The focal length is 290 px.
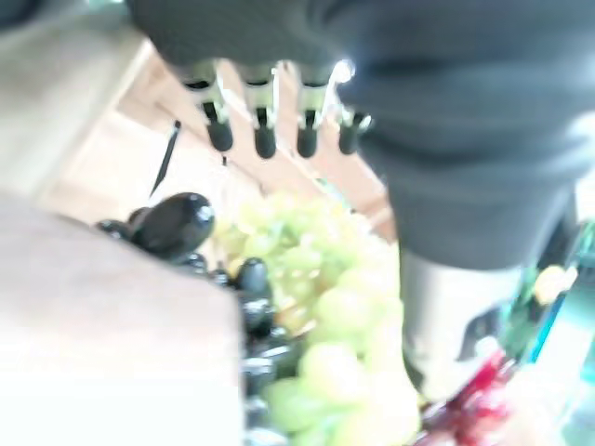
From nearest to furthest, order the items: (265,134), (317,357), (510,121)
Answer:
(510,121) < (317,357) < (265,134)

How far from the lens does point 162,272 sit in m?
0.086

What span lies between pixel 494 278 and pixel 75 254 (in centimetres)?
10.1

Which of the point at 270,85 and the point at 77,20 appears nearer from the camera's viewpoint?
the point at 77,20

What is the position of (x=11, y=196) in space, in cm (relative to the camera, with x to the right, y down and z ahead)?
(-7.7, -1.1, 7.6)

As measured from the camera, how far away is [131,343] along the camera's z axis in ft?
0.215

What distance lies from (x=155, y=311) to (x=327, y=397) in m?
0.063

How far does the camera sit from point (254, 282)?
0.113 m

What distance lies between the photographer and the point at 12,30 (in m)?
0.073

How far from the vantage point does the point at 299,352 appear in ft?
0.360

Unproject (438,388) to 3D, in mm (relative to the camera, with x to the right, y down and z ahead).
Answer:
(46, 52, 101)

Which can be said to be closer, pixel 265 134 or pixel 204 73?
pixel 204 73

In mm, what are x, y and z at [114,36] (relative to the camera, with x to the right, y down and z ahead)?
(-55, -59, 85)

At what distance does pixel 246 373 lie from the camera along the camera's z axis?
0.292 feet

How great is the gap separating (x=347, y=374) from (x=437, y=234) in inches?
2.61

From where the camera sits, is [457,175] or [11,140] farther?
[11,140]

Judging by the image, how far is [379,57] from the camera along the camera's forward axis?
50 millimetres

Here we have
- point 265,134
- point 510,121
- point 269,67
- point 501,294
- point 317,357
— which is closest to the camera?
point 510,121

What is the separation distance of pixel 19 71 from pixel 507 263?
5.11 inches

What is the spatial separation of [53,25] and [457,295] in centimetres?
12.8

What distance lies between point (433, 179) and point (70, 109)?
100mm

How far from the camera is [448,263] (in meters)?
0.066

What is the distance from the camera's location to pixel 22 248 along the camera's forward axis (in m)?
0.065
